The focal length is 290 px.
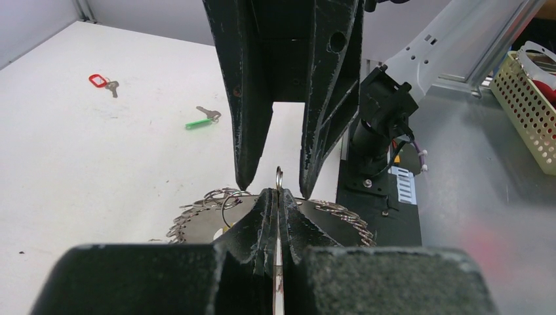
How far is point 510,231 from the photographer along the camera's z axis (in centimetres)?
43.2

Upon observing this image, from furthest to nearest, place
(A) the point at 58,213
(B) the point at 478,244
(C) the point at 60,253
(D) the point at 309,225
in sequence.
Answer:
(B) the point at 478,244 → (A) the point at 58,213 → (C) the point at 60,253 → (D) the point at 309,225

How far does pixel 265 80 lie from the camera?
18.3 centimetres

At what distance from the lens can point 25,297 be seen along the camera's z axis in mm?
321

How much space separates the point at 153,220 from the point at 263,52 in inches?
12.30

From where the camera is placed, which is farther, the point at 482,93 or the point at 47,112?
the point at 482,93

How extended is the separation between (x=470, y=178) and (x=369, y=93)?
0.830 feet

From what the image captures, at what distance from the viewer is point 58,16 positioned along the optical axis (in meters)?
0.688

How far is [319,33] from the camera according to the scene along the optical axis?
0.134 metres

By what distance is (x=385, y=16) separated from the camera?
0.638m

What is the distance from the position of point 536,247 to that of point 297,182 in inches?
14.53

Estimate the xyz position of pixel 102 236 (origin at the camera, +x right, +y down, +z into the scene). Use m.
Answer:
(-0.237, 0.101, 0.373)

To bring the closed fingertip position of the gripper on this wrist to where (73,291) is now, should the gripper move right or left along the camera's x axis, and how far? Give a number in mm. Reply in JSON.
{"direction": "left", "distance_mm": 21}

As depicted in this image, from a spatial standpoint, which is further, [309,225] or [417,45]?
[417,45]

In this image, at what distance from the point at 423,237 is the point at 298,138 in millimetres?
254

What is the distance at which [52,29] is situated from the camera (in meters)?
0.680

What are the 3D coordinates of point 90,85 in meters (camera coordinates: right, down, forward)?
(-0.383, -0.149, 0.563)

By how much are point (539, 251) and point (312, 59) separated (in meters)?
0.494

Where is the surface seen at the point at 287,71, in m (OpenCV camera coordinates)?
(0.004, -0.058, 0.186)

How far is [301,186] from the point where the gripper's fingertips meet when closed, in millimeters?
14

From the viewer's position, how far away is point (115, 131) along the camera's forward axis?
49.3cm

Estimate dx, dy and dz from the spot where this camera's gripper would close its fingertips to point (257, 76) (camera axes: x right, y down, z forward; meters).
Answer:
(-0.013, -0.068, 0.020)

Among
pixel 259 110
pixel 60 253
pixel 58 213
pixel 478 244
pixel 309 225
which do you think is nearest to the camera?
pixel 309 225

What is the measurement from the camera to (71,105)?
1.723 ft

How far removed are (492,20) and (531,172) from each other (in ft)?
1.042

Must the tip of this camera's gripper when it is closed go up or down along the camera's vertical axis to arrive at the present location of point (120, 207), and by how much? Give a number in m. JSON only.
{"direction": "down", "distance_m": 0.049}
